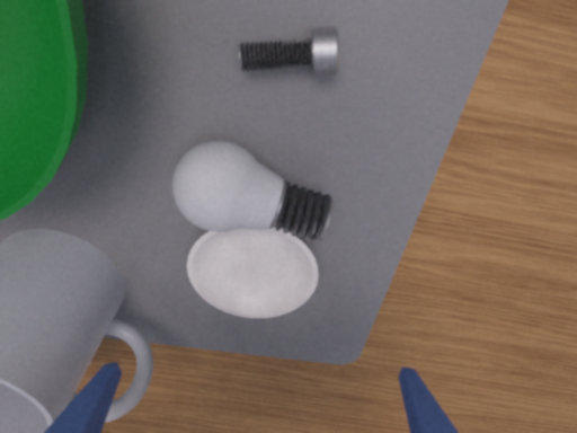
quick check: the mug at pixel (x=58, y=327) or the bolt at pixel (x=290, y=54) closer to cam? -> bolt
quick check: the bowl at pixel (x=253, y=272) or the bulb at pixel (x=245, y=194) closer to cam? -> bulb
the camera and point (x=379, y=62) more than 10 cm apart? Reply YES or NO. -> YES
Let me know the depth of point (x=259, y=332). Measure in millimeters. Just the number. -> 275
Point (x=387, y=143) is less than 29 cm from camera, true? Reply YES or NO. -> YES
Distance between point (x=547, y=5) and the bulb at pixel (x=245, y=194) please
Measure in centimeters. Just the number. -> 14.6
